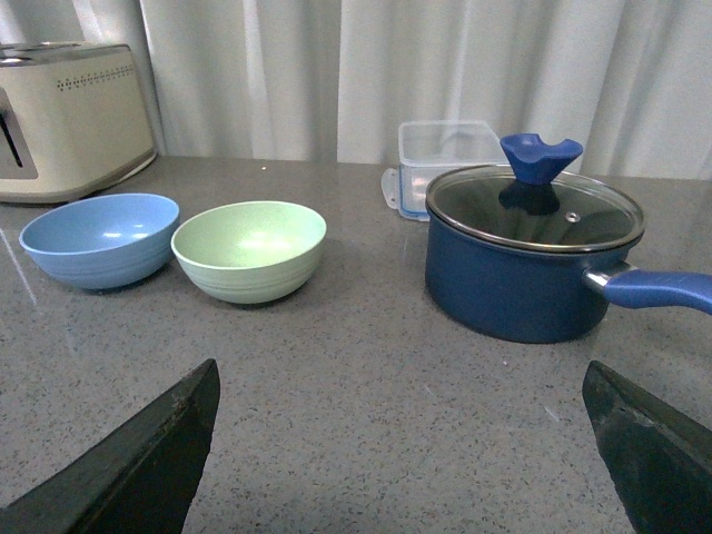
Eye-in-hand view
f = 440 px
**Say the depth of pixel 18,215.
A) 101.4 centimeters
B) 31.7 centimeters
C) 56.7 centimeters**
C) 56.7 centimeters

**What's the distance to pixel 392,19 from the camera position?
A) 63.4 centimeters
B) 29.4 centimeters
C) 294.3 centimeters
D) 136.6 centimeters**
A) 63.4 centimeters

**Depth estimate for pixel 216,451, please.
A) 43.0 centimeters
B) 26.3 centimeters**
B) 26.3 centimeters

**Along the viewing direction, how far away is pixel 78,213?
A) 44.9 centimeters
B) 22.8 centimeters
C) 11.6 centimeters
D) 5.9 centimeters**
A) 44.9 centimeters

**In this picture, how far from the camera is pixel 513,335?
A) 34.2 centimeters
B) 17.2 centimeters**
A) 34.2 centimeters

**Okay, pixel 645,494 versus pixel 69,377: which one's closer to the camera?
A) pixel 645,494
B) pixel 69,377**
A) pixel 645,494

